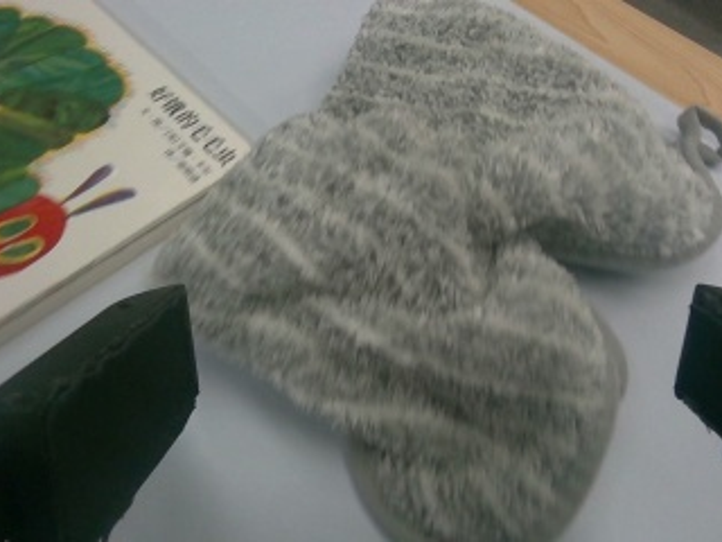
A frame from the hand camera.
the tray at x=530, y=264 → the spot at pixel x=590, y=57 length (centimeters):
Not visible
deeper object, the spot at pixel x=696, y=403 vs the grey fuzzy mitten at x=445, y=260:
grey fuzzy mitten at x=445, y=260
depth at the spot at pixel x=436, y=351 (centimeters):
14.4
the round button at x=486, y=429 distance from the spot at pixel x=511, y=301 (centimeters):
Not found
